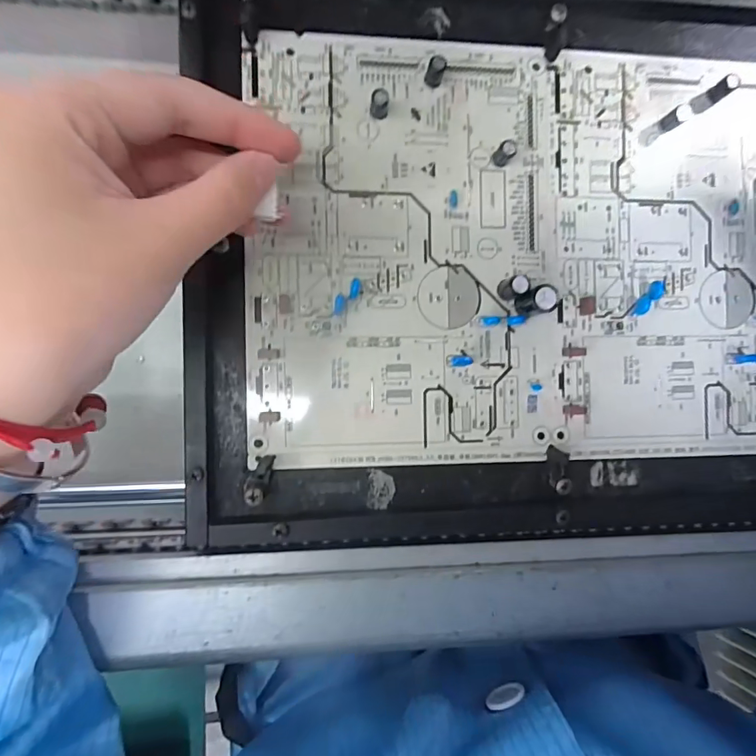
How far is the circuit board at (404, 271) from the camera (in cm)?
21.2
